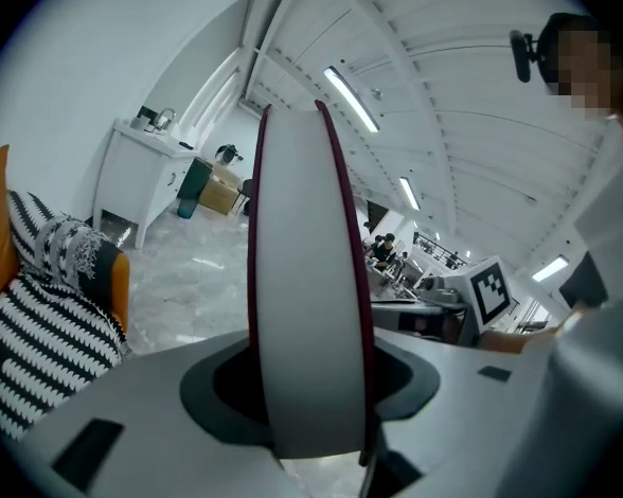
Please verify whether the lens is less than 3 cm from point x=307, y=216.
No.

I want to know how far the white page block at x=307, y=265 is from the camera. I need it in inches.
2.9

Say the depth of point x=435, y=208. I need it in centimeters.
322.6

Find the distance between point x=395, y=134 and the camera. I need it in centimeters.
216.1

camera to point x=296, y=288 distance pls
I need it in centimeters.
7.2

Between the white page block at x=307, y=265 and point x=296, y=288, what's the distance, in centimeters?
1.2

